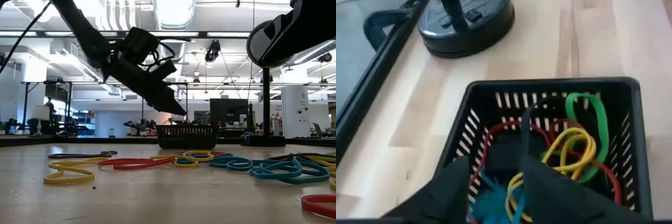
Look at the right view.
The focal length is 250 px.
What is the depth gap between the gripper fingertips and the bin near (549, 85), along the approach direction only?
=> 7.4 centimetres
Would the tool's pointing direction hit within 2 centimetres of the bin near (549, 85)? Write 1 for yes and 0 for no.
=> 0
